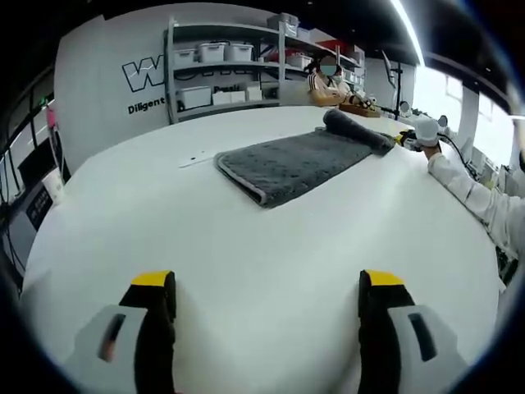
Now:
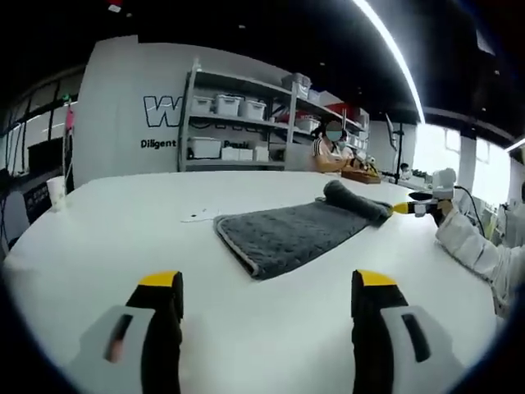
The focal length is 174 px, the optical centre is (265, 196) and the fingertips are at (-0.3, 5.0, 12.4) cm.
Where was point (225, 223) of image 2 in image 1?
[226, 158]
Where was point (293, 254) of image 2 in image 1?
[299, 179]
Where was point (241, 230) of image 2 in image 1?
[243, 162]
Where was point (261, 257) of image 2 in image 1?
[267, 185]
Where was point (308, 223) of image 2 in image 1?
[311, 150]
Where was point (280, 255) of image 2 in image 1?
[287, 181]
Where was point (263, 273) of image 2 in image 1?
[271, 200]
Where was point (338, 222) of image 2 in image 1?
[341, 149]
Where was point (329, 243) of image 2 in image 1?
[335, 168]
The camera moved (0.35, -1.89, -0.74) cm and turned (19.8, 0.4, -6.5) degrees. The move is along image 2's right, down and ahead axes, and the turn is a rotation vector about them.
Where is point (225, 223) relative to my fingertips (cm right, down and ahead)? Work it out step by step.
In image 1: (226, 158)
Lens distortion: small
Corrected for the turn = (226, 158) rotated by (-19.8, -0.4, 6.5) degrees = (227, 215)
Shift in y = 215 − 223 = -8 px, too small to triangulate
Depth ≈ 29.4 cm
Right of the camera ≈ -7.1 cm
Down from the camera ≈ 4.7 cm
Offset = (right, down, depth) − fingertips = (-7.1, 4.7, 29.4) − (-0.3, 5.0, 12.4) = (-6.8, -0.3, 17.0) cm
Between the fingers? no
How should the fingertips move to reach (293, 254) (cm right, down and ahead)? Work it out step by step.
In image 1: (299, 179)
Lens distortion: too large to triangulate
Depth ≈ 21.8 cm
Right of the camera ≈ 3.6 cm
Down from the camera ≈ 7.7 cm
Offset = (right, down, depth) − fingertips = (3.6, 7.7, 21.8) − (-0.3, 5.0, 12.4) = (3.9, 2.7, 9.4) cm
Between the fingers? no
